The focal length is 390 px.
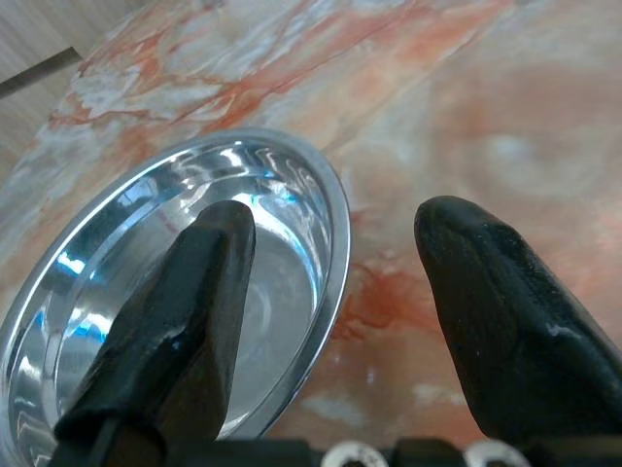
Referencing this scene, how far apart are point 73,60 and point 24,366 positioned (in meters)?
0.766

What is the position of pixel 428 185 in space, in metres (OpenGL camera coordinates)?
(0.054, 0.021, -0.183)

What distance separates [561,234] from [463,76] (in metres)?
0.117

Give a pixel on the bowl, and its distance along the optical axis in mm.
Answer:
[116, 283], 183 mm

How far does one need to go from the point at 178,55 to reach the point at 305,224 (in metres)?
0.405

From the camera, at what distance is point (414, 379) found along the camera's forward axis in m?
0.133

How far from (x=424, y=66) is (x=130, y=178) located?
0.593 ft

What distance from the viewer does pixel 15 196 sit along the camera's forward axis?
0.432 metres

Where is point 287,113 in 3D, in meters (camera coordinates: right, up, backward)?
(-0.017, 0.083, -0.279)

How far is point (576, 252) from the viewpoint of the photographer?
0.446ft

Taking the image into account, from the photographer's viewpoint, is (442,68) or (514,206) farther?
(442,68)

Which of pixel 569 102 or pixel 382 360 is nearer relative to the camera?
pixel 382 360

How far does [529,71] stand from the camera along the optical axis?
0.199 meters

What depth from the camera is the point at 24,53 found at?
2.366 feet

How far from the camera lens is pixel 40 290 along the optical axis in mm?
168

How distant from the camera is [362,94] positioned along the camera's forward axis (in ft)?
0.827

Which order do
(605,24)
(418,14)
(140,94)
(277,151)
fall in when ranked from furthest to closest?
(140,94), (418,14), (605,24), (277,151)

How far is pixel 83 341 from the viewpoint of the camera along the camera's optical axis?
169 mm
